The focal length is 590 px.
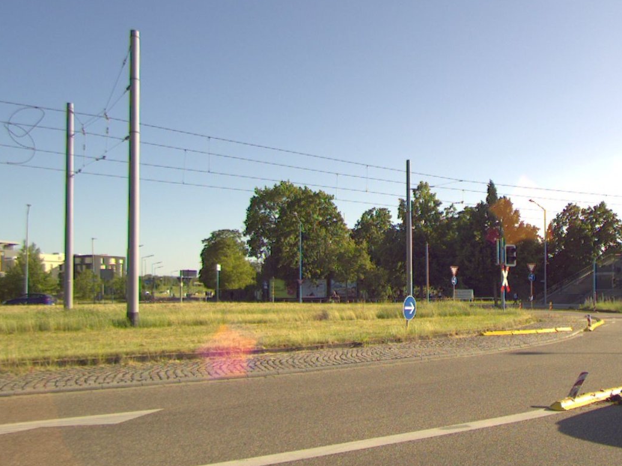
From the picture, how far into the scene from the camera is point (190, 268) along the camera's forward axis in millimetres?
77288

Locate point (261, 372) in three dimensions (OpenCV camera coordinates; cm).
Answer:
(-73, 208, 928)

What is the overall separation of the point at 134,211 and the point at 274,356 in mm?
10001

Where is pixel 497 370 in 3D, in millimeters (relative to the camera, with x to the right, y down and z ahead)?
(2974, 2114, 9021)

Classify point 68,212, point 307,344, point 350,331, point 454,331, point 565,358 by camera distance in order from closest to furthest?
point 565,358 < point 307,344 < point 350,331 < point 454,331 < point 68,212

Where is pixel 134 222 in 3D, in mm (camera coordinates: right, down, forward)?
(-5177, -269, 18971)

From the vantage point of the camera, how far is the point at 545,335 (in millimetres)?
14483

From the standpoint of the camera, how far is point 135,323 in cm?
1737

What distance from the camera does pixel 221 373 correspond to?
9132 mm

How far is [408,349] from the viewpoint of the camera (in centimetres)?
1139

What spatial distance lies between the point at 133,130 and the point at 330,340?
10.2 meters

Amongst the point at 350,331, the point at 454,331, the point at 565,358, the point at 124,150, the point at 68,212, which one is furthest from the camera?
the point at 68,212

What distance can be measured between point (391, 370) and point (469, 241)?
170ft

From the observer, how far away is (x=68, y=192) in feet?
87.3

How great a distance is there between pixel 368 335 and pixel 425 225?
174 ft

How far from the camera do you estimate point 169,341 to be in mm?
11279

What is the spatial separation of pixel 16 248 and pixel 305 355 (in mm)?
73464

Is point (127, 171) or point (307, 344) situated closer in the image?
point (307, 344)

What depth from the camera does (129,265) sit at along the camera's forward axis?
18.7 metres

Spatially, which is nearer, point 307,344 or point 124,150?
point 307,344

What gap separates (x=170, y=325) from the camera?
16.6 metres

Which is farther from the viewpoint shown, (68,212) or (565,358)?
(68,212)

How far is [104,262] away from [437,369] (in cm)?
7131
